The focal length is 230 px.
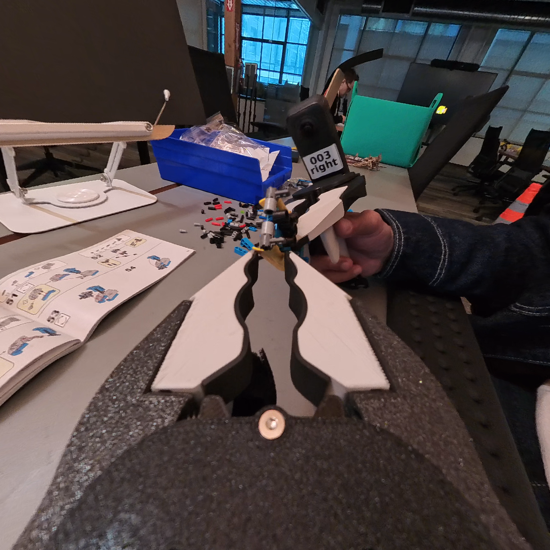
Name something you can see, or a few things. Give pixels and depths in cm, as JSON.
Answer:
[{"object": "open instruction booklet", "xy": [74, 291], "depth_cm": 24.5}, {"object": "white stand", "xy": [74, 202], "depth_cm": 40.6}, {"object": "grey table", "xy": [86, 376], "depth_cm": 19.4}]

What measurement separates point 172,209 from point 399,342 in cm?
48.1

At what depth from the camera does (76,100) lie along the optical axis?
31.5 cm

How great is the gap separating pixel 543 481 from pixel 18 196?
0.751 metres

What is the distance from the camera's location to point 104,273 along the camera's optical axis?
0.282 m

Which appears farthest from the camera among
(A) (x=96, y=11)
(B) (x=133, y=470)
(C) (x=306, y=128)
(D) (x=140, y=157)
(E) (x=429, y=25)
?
(E) (x=429, y=25)

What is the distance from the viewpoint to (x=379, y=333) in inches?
3.12

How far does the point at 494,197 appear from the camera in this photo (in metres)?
3.342

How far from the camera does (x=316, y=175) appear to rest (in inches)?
11.01

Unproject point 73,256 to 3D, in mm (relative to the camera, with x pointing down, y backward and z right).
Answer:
(-24, -299, -261)

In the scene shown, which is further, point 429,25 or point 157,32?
point 429,25

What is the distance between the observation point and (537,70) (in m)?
4.379

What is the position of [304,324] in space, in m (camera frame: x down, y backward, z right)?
(0.018, -0.083, 0.011)

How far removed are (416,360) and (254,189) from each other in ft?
1.610

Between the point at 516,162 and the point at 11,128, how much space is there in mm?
4097

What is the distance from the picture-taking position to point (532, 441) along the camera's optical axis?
235 millimetres

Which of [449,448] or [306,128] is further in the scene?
[306,128]

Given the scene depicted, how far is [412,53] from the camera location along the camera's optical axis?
492.0 cm
